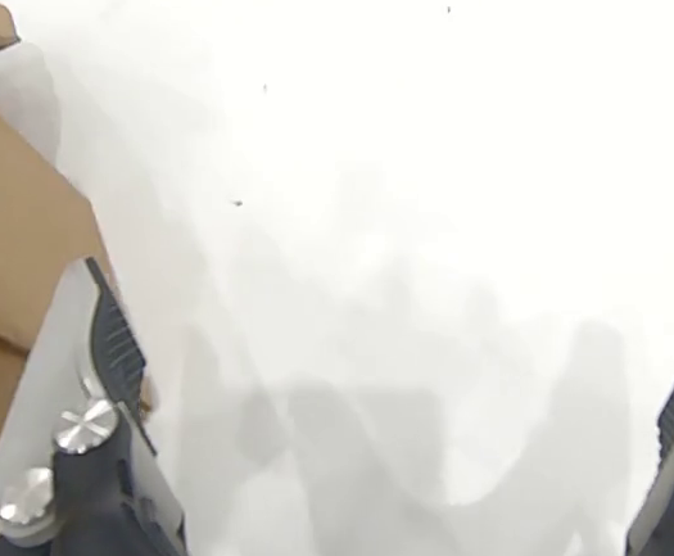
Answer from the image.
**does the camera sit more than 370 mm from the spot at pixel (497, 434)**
No

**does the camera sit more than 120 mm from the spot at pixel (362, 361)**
Yes

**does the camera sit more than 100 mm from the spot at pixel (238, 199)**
Yes

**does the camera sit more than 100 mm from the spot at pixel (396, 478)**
Yes

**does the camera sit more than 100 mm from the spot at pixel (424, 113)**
Yes

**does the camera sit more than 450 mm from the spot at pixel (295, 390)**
No

